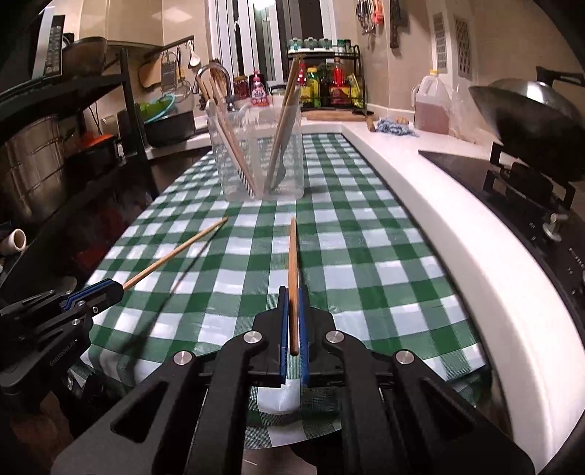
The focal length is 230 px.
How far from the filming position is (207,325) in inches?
7.28

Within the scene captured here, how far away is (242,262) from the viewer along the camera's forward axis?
0.255 m

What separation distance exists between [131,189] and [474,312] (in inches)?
45.99

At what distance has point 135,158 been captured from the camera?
747mm

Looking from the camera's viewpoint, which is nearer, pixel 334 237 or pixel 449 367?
pixel 449 367

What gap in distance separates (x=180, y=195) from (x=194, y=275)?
0.268 meters

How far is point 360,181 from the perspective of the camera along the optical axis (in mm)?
415

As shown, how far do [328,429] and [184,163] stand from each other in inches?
37.56

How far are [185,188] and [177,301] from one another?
1.119 feet

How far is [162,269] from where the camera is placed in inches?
9.99

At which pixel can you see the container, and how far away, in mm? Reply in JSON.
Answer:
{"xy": [261, 156], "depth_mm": 336}

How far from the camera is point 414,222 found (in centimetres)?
29.0

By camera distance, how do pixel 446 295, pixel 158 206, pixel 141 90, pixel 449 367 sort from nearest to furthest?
pixel 449 367
pixel 446 295
pixel 158 206
pixel 141 90

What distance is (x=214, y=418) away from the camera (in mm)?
41

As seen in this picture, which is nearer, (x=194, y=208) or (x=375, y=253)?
(x=375, y=253)

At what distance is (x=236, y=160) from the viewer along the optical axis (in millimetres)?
342

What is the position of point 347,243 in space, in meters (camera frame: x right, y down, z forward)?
(0.065, 0.008, 0.266)

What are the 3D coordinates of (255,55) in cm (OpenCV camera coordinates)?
(-23.3, -114.1, 106.2)
